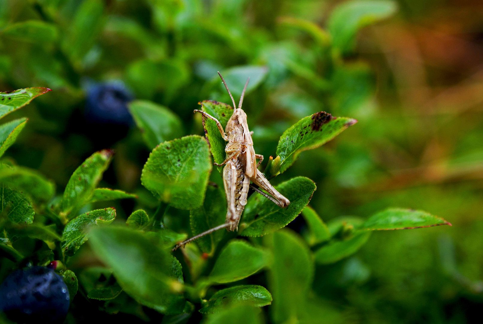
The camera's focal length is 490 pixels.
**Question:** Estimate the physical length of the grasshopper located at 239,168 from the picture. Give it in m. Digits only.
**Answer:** 0.020

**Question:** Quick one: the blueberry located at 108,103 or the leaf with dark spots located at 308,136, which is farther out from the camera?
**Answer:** blueberry

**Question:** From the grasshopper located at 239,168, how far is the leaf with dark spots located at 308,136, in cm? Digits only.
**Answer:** 1.3

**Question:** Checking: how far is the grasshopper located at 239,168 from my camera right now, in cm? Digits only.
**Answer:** 6.7

